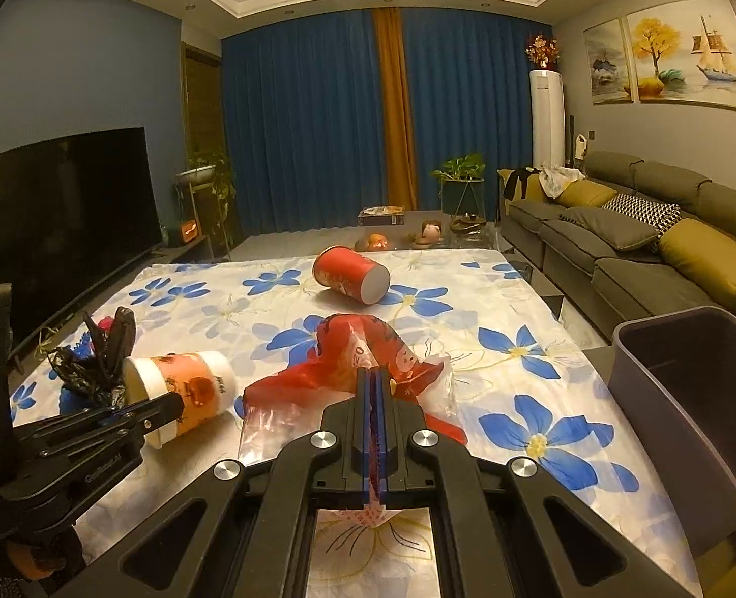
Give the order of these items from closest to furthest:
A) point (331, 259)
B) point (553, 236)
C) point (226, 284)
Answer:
point (331, 259), point (226, 284), point (553, 236)

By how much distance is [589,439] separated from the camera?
0.187m

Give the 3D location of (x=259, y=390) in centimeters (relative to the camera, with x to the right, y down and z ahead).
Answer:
(-6.0, 5.0, 16.1)

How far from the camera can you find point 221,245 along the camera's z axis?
7.781 feet

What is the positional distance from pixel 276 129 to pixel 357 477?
352.9cm

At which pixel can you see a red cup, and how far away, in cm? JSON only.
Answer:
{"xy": [351, 273], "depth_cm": 39.5}

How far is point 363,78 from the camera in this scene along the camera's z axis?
264.5 centimetres

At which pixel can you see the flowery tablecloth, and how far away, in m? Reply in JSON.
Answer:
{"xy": [525, 376], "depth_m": 0.265}

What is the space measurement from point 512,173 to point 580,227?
1063 mm

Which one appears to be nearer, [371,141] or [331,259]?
[331,259]

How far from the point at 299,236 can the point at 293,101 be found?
148.1cm

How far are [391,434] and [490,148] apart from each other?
350.3 cm

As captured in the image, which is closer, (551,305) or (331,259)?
(331,259)

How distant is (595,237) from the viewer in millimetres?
1386

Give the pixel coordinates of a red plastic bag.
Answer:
(373, 360)

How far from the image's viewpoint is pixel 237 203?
326.9 centimetres

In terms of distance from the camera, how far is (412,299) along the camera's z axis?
16.22 inches

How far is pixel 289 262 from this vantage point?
23.06 inches

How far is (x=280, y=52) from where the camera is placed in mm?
2510

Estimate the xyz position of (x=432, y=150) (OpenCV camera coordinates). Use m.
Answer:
(0.666, -1.542, 2.961)
